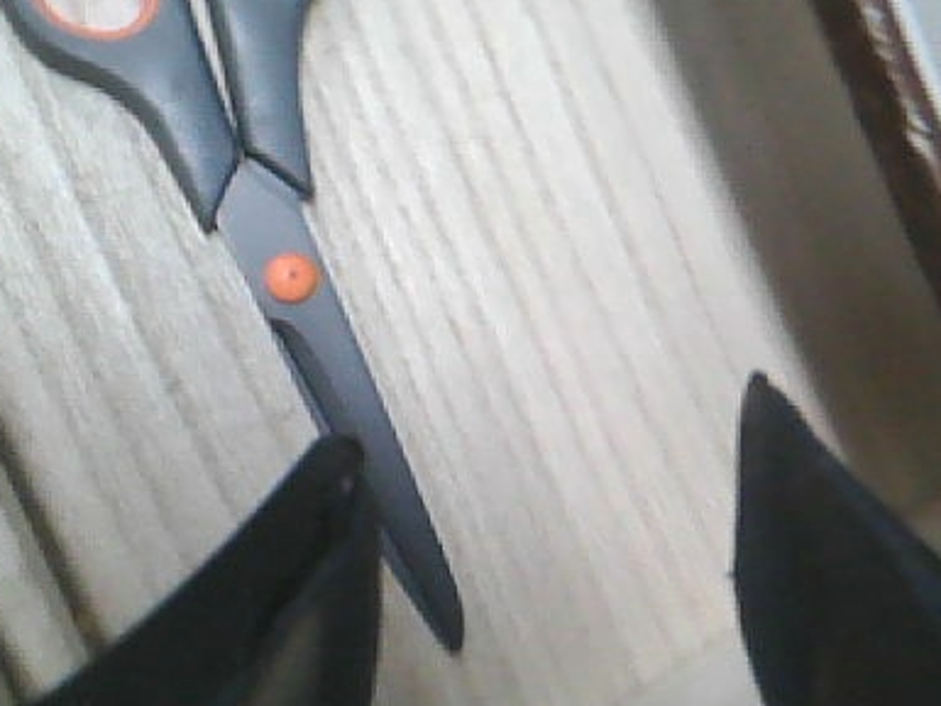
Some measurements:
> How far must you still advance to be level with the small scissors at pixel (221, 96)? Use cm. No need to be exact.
13 cm
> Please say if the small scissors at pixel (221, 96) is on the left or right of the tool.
left
